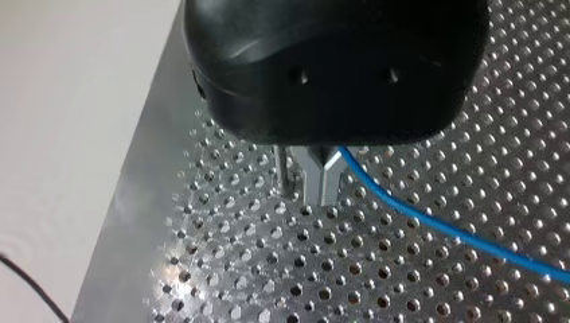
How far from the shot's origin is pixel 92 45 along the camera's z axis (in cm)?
40.0

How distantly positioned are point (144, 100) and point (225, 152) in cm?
9.9

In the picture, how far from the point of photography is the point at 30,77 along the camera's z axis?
0.387 metres

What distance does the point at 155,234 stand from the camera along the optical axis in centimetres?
30.7

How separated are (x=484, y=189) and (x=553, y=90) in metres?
0.120

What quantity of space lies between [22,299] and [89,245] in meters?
0.057

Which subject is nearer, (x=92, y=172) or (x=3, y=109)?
(x=92, y=172)

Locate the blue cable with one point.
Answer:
(430, 218)

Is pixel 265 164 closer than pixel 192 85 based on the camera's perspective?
Yes

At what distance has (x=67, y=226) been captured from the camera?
319 mm

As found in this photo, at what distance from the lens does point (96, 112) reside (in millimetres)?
365

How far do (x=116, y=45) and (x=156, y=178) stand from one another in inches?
6.23

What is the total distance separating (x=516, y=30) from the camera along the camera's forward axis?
0.384m

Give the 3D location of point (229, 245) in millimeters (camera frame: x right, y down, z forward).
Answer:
(-44, 56, 301)

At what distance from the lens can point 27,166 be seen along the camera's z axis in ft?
1.133

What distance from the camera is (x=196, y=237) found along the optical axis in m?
0.305

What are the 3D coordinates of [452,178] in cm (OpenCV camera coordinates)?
(12.7, 0.6, 31.8)

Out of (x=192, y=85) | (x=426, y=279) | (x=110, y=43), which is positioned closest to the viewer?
(x=426, y=279)
